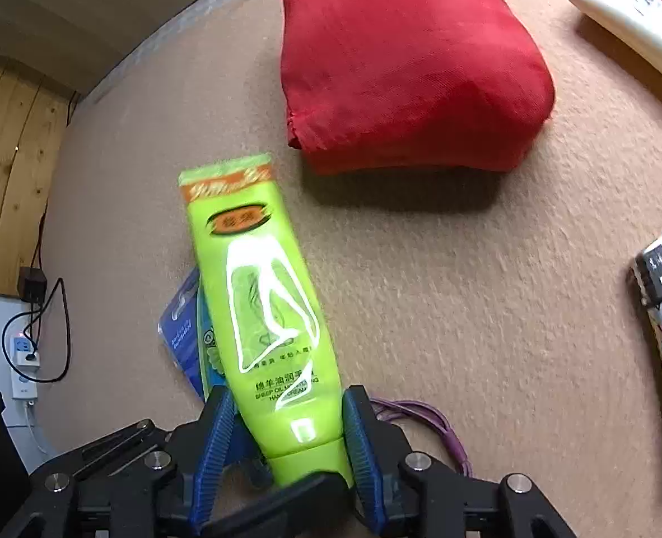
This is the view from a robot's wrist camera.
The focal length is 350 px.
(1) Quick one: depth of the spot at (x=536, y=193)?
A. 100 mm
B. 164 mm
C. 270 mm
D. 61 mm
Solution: A
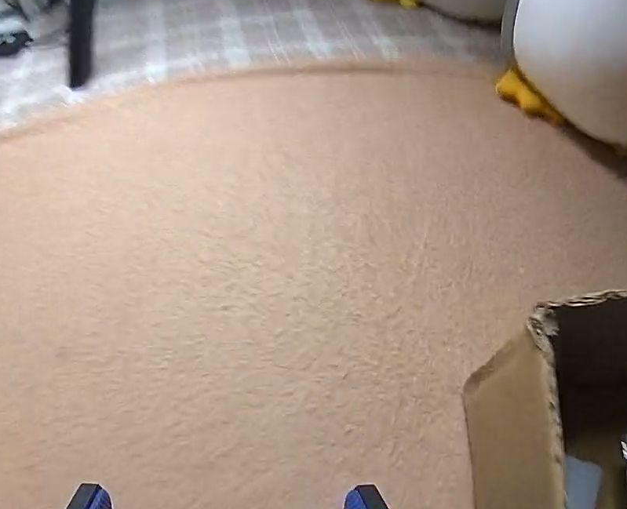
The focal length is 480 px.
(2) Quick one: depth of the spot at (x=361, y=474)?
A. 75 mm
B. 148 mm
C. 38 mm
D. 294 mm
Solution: B
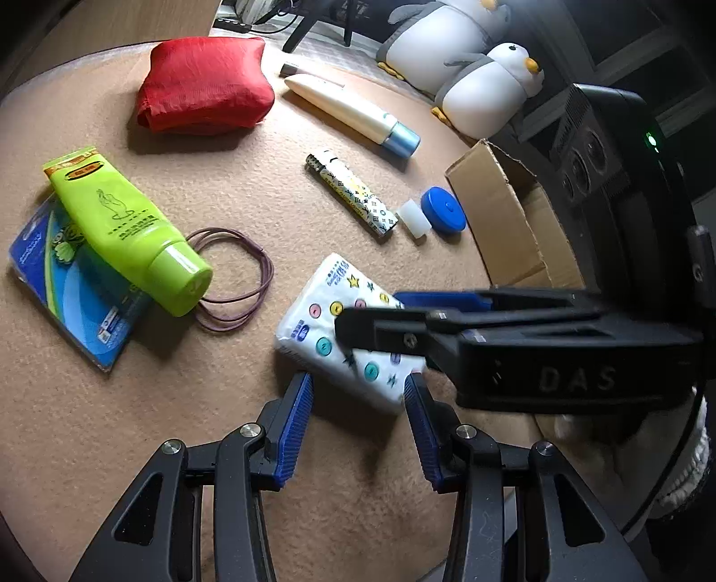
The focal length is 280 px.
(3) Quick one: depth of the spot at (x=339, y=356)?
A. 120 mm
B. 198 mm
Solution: A
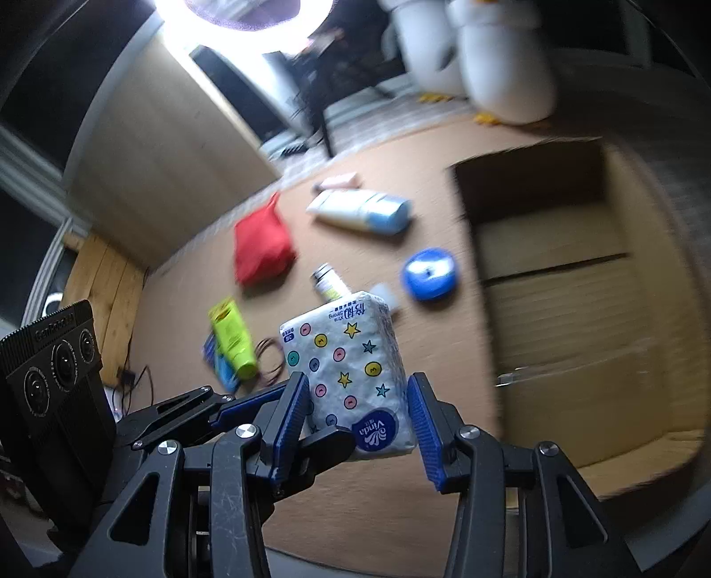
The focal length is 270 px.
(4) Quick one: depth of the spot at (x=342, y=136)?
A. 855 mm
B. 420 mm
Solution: B
